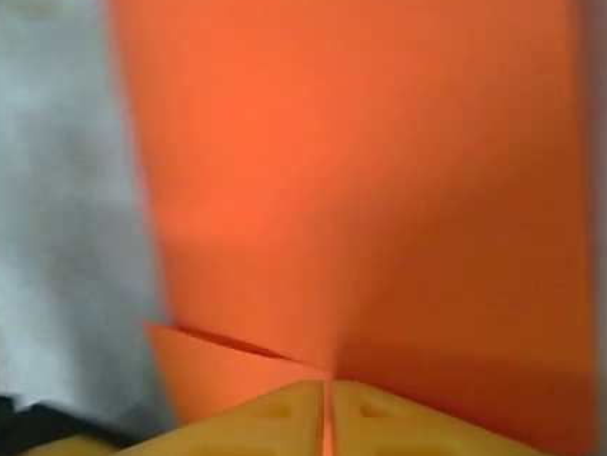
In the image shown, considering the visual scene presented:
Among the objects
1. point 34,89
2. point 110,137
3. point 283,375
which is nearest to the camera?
point 283,375

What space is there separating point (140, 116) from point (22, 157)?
8.9 cm

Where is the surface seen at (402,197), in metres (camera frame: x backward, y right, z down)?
(-0.078, 0.014, -0.004)

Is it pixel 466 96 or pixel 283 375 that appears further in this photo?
pixel 283 375

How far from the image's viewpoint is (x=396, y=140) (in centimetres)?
7.6

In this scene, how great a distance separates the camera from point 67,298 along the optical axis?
18.9 centimetres

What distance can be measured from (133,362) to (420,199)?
114 mm

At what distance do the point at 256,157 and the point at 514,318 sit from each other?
0.05 metres

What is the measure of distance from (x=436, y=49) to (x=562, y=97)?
17 mm

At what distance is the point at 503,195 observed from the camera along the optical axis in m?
0.07

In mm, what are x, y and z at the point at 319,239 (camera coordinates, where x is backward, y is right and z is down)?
(-92, 3, 2)

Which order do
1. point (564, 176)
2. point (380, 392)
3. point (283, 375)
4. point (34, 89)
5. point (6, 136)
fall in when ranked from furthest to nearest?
point (6, 136)
point (34, 89)
point (283, 375)
point (380, 392)
point (564, 176)

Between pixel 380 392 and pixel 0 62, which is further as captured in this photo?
pixel 0 62

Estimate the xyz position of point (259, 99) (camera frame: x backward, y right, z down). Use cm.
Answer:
(-9.5, -0.7, -2.2)

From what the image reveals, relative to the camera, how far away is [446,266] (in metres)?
0.08

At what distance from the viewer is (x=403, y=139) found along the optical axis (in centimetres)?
7.6

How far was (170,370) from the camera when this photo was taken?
0.14m

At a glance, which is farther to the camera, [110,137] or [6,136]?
[6,136]

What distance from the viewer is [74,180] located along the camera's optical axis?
163mm

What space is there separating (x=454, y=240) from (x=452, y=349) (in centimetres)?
1.6

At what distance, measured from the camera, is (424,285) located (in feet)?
0.26

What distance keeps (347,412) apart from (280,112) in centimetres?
4.7

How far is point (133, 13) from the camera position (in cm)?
11.7
